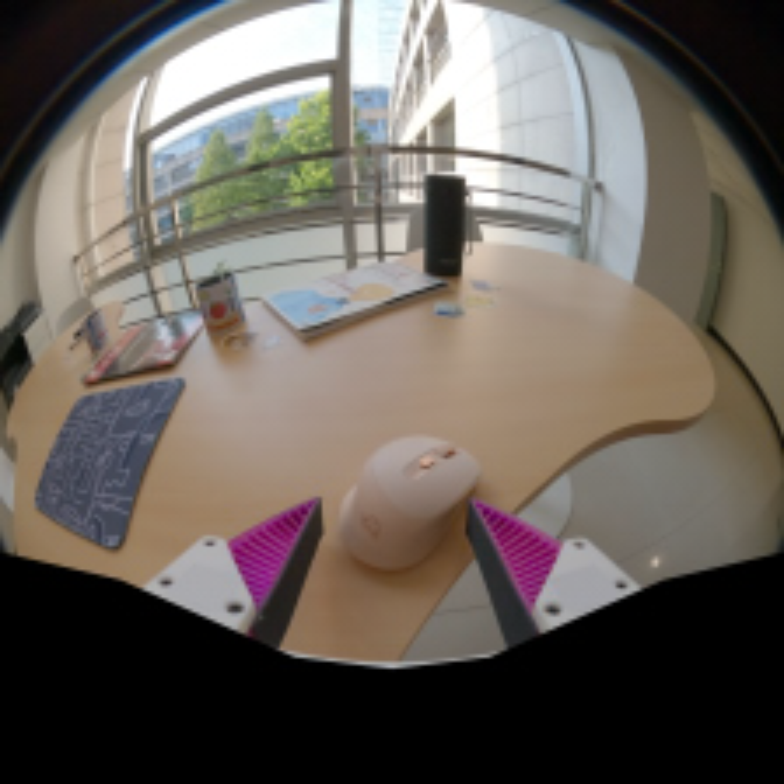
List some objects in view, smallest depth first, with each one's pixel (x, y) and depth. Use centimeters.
1. pink computer mouse: [404, 498]; 17.4 cm
2. pen cup: [218, 295]; 40.1 cm
3. red magazine: [152, 344]; 42.2 cm
4. illustrated book: [313, 309]; 45.4 cm
5. small blue card: [446, 309]; 46.5 cm
6. black cylindrical speaker: [442, 197]; 49.3 cm

